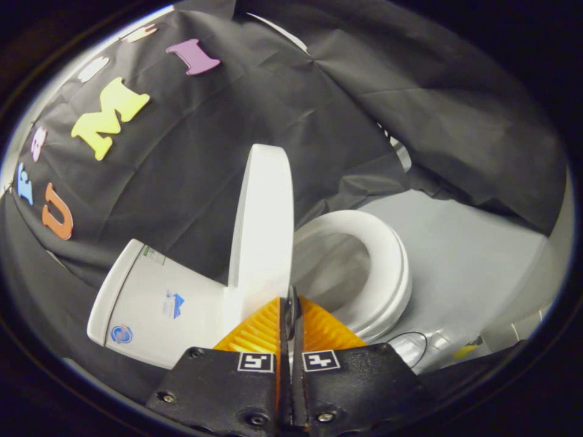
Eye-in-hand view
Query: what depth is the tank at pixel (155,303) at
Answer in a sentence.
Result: Along the camera's viewing axis, the tank at pixel (155,303) is 0.314 m out.
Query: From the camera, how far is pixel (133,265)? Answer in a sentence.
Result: As far as I can tell, pixel (133,265) is 0.340 m from the camera.
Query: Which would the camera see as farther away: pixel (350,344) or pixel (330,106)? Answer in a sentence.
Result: Between pixel (350,344) and pixel (330,106), the more distant from the lens is pixel (330,106).
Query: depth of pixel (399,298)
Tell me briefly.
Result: The depth of pixel (399,298) is 0.251 m.
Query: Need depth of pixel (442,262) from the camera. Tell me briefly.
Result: Along the camera's viewing axis, pixel (442,262) is 0.543 m out.
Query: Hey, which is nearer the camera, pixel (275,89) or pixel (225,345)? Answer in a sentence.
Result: Weighing pixel (275,89) against pixel (225,345) for camera distance, the nearer is pixel (225,345).
